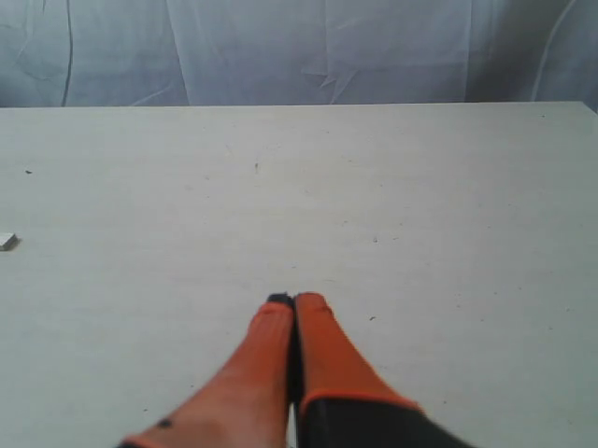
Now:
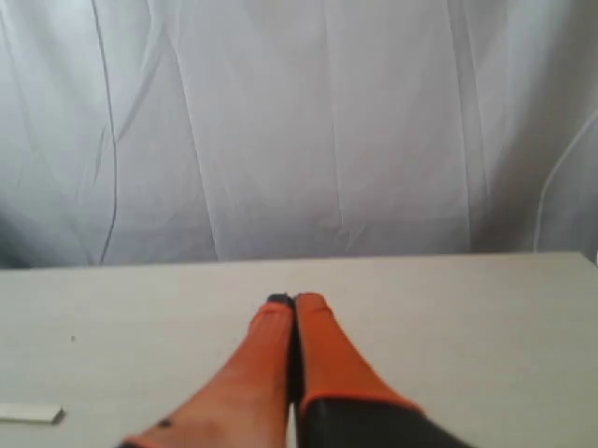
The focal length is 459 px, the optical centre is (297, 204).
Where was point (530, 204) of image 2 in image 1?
[535, 50]
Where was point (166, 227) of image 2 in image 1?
[131, 68]
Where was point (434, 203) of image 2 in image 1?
[432, 47]
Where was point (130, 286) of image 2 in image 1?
[91, 123]
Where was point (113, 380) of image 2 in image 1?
[73, 208]
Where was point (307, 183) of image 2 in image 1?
[291, 18]
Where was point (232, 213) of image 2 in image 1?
[204, 53]
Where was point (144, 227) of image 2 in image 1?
[105, 67]
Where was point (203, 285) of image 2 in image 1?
[172, 124]
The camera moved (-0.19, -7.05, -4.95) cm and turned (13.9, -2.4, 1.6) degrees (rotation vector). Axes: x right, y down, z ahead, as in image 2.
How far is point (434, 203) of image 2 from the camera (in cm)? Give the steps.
Same point in image 1: (432, 47)
Lens distortion: small
Without the rotation = (432, 47) rotated by (-13.9, 2.4, -1.6) degrees = (443, 159)
Parallax in y = 159 − 203 = -44 px
Pixels from centre = 159 − 204 = -45 px
Depth = (focal length × move down − pixels from centre × move ahead) ÷ parallax = (459 × (-7.05) − (-45) × (-4.95)) ÷ (-44) = (-3235.95 − 222.75) ÷ (-44) = -3458.7 ÷ (-44) = 78.6 cm
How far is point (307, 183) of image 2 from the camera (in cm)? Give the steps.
Same point in image 1: (291, 18)
Lens distortion: small
Without the rotation = (291, 18) rotated by (-13.9, 2.4, -1.6) degrees = (307, 138)
Parallax in y = 138 − 183 = -45 px
Pixels from centre = 138 − 204 = -66 px
Depth = (focal length × move down − pixels from centre × move ahead) ÷ parallax = (459 × (-7.05) − (-66) × (-4.95)) ÷ (-45) = (-3235.95 − 326.7) ÷ (-45) = -3562.65 ÷ (-45) = 79.2 cm
